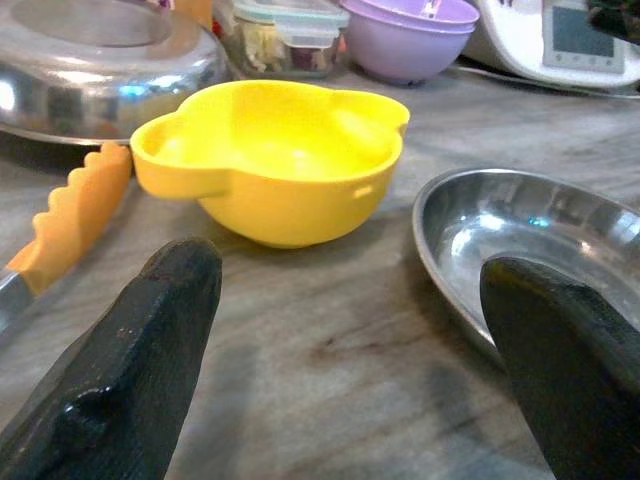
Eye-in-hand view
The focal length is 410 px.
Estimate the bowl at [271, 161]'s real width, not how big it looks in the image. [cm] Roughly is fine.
11 centimetres.

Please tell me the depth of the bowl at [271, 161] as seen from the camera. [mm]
236 millimetres.

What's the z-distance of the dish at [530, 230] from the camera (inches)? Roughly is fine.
9 inches.

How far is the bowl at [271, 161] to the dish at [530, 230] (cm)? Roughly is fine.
15 centimetres.

